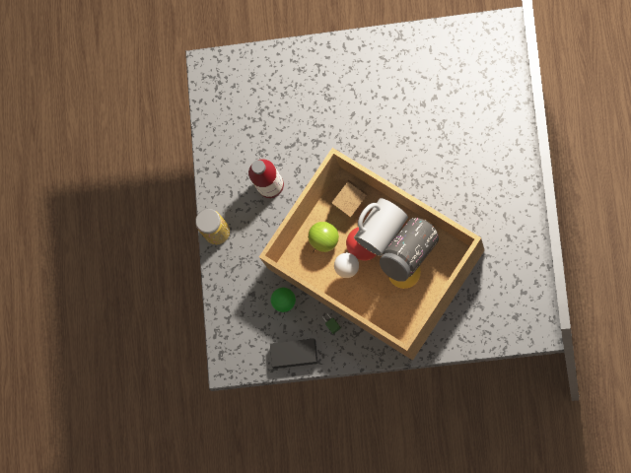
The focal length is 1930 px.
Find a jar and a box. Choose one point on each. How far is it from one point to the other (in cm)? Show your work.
Jar: at (212, 227), depth: about 437.6 cm
Box: at (349, 198), depth: about 439.9 cm
Offset across the image: about 31.8 cm
Depth offset = 439.9 - 437.6 = 2.3 cm
Total distance = sqrt(offset across the image^2 + depth offset^2) = sqrt(31.8^2 + 2.3^2) = 31.9 cm
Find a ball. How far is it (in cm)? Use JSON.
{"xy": [346, 265], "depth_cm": 432.9}
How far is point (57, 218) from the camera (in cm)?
526.0
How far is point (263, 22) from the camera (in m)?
5.306
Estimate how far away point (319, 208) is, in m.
4.464
